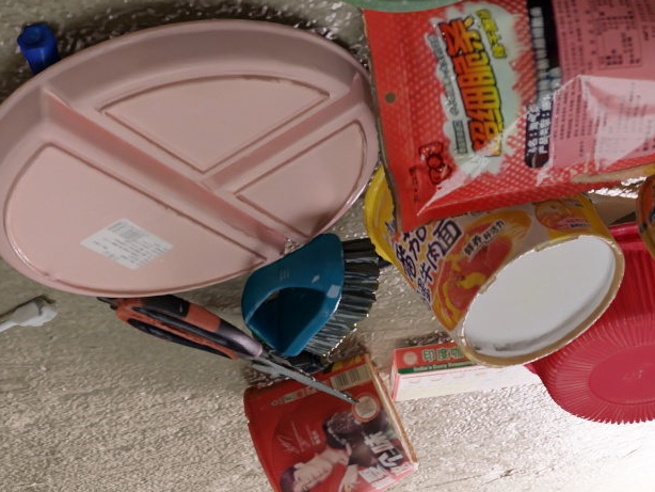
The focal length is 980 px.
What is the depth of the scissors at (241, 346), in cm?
70.9
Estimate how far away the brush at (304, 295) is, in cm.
63.4
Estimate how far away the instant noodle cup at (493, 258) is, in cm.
58.9
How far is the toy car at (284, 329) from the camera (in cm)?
74.7
